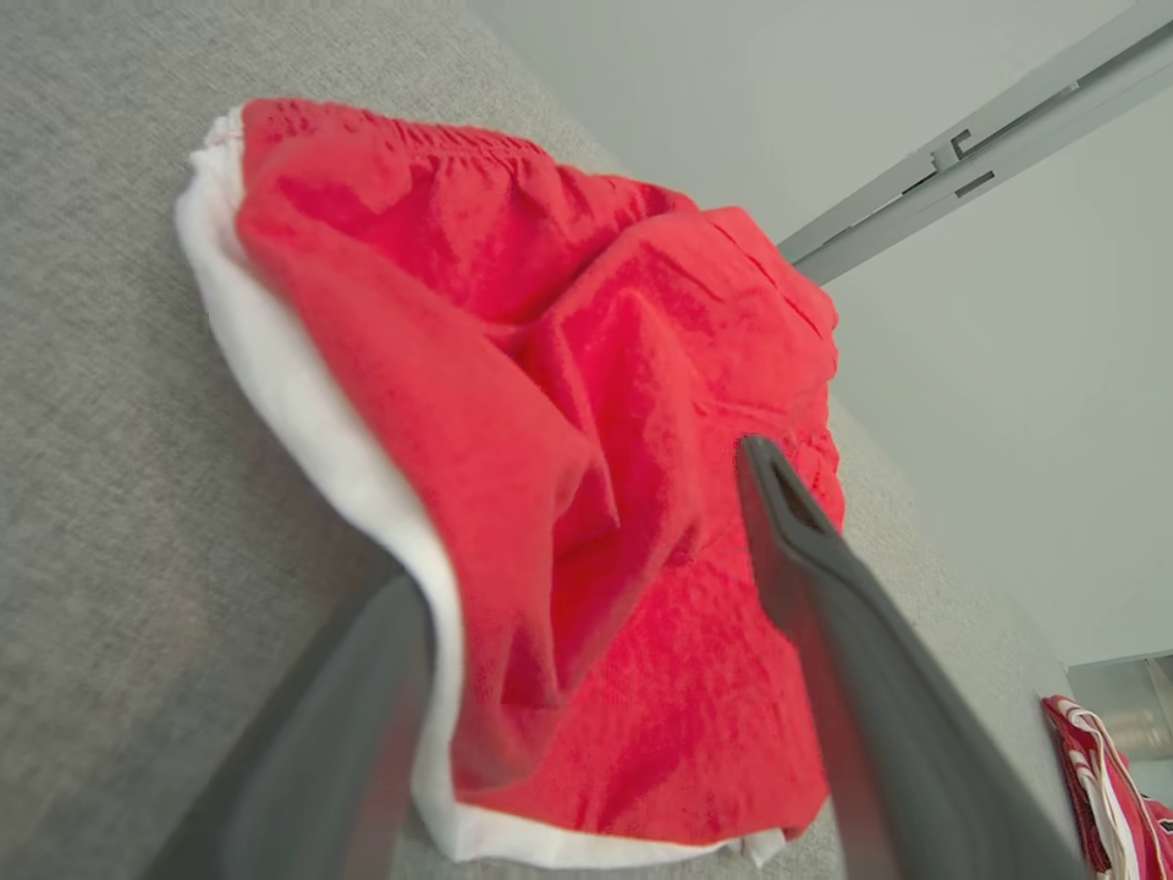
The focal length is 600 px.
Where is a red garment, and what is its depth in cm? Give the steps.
Position in the image: (570, 328)
Opposite edges: (519, 814), (549, 157)
Size in pixels = sqrt((549 - 519)**2 + (814 - 157)**2) = 658 px
True size ~ 14.4 cm
Distance = focal length * true size / size in pixels = 600 * 14.4 / 658 = 13.1 cm
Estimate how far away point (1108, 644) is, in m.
0.940
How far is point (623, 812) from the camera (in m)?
0.126
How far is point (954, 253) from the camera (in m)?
0.594
